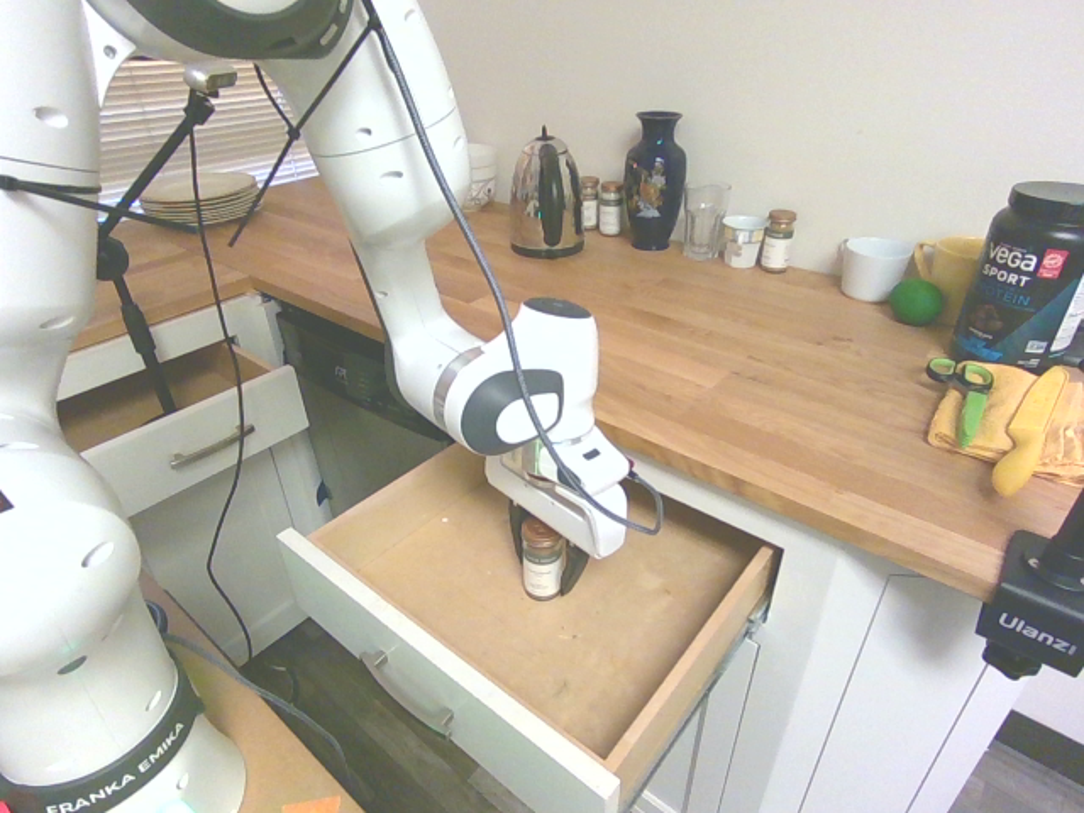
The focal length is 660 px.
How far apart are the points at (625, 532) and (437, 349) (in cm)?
27.2
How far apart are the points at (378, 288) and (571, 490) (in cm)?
27.3
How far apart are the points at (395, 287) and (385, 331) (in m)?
0.057
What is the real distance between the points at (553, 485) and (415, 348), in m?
0.210
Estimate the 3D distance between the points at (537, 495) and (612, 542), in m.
0.105
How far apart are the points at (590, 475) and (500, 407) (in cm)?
13.4
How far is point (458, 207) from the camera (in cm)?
47.2
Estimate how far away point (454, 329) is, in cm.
66.0
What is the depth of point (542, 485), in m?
0.731
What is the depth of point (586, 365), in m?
0.642
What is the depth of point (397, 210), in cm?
45.1
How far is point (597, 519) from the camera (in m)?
0.664
